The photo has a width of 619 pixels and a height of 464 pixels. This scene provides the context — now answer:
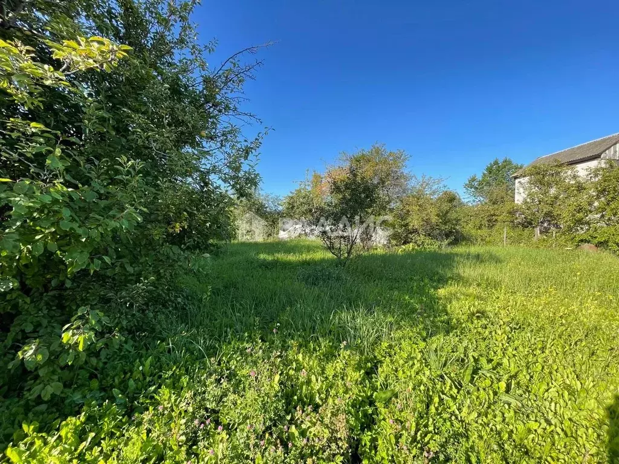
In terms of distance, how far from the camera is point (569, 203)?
382 inches

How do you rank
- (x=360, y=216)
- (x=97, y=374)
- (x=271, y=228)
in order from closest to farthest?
1. (x=97, y=374)
2. (x=360, y=216)
3. (x=271, y=228)

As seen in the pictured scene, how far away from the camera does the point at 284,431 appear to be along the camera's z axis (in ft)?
4.89

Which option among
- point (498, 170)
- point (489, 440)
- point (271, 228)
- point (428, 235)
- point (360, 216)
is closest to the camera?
point (489, 440)

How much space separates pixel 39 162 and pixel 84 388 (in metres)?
1.62

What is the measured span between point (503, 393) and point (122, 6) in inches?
175

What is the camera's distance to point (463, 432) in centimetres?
147

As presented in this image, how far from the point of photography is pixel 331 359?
6.97ft

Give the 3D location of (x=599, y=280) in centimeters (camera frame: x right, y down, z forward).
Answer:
(563, 95, 436)

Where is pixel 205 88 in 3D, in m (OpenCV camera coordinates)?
(-1.14, -1.58, 2.47)

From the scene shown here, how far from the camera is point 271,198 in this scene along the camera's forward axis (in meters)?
17.3

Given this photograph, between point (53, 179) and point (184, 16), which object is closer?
point (53, 179)

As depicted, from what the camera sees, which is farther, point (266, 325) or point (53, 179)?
point (266, 325)

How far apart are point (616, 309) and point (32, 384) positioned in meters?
6.38

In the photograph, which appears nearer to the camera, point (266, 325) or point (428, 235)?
point (266, 325)

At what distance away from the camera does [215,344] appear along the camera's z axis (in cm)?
221

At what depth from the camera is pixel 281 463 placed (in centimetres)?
128

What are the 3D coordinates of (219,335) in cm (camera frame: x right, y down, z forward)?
(-99, 112, 245)

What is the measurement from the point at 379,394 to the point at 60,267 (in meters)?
2.44

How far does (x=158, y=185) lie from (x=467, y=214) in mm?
14643

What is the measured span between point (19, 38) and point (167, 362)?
8.55 feet

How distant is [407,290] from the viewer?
159 inches

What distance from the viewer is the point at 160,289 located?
6.89ft
